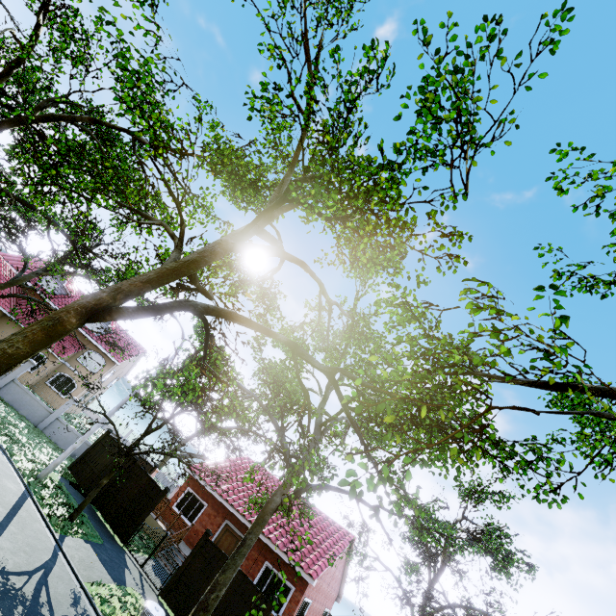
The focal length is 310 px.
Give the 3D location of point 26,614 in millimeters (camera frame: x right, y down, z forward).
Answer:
(-6256, 6812, 6844)

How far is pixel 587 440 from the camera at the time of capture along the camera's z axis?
24.5ft

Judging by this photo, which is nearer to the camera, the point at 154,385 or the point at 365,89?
the point at 365,89

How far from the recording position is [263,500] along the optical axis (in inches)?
587

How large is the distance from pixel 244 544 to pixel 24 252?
25.4 metres

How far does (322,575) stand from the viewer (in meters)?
17.5

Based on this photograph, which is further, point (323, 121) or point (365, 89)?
point (323, 121)

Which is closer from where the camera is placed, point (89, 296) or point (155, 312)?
point (89, 296)

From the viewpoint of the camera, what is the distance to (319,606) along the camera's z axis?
62.0ft

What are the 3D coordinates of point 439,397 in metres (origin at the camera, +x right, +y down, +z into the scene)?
(2.91, 1.99, 6.82)

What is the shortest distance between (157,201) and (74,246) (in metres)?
4.67

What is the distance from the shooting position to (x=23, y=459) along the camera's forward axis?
1375 centimetres

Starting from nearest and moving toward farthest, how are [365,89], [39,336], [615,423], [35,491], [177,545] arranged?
[39,336]
[365,89]
[615,423]
[35,491]
[177,545]

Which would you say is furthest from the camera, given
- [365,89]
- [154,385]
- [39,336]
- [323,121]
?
[154,385]

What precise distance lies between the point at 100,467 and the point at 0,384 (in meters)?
9.73

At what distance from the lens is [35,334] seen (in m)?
5.12

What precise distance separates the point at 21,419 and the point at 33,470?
744 cm

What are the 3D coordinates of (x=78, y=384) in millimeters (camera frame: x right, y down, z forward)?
(-22126, 7375, 29688)

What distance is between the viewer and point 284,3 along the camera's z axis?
20.1ft

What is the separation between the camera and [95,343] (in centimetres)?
3086

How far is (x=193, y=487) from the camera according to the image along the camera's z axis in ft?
66.8

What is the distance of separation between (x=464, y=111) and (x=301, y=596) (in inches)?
815

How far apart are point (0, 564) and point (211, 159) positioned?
12.6 m
